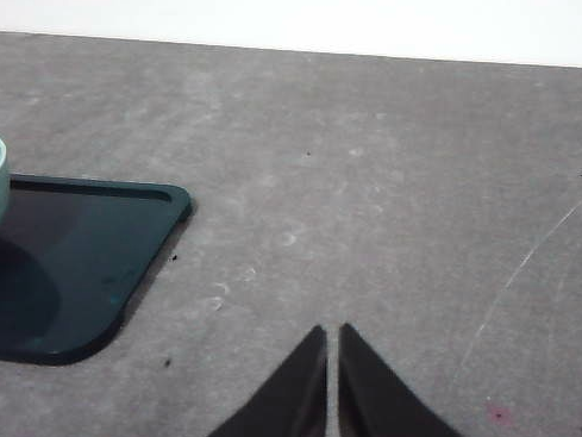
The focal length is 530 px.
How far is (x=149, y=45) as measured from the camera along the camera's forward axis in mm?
699

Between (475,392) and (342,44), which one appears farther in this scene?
(342,44)

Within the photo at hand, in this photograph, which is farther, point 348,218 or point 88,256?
point 348,218

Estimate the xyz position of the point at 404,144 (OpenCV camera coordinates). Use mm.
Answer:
(99, -65, 462)

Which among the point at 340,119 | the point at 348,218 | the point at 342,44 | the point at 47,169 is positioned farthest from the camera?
the point at 342,44

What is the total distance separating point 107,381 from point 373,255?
16.5 cm

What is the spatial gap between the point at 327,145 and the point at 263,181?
0.081 meters

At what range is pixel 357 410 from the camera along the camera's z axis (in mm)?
87

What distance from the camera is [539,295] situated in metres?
0.301

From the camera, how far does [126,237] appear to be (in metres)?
0.349

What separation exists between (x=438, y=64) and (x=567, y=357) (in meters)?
0.457

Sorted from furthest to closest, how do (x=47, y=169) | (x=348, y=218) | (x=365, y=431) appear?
(x=47, y=169), (x=348, y=218), (x=365, y=431)

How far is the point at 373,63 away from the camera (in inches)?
25.36

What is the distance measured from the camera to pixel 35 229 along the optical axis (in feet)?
1.179

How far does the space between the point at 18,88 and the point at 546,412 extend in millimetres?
566

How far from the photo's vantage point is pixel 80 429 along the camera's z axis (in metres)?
0.240

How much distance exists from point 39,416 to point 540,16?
627 mm

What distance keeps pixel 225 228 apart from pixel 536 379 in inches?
8.19

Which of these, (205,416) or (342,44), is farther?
(342,44)

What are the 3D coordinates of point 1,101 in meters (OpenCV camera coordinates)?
(-0.282, -0.115, 0.549)

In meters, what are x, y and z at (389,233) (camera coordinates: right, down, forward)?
(0.066, 0.010, 0.353)

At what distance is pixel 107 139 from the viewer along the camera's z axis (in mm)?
477

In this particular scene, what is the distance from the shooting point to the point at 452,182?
1.337 feet
